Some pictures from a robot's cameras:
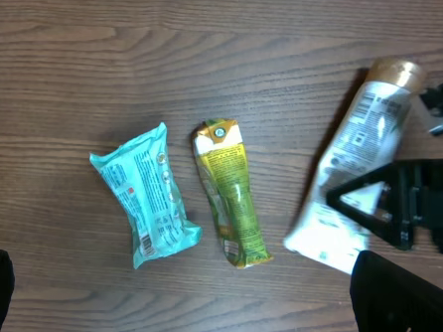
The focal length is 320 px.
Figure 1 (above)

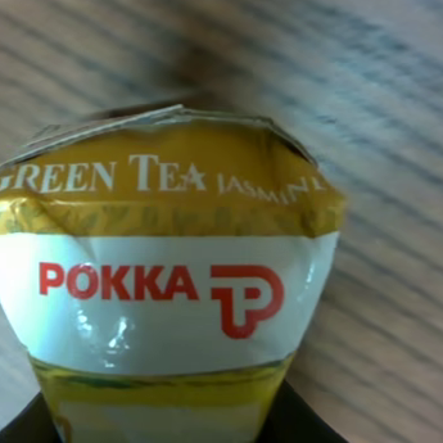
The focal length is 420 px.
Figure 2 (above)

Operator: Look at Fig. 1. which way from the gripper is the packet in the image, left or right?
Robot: Left
